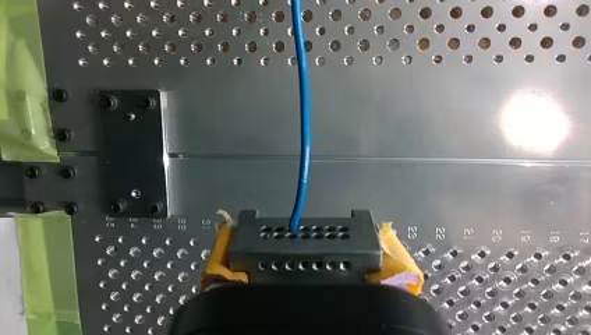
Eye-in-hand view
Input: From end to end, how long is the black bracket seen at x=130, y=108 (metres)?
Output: 0.097 m.
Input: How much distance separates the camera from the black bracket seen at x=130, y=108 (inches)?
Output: 12.5 in.
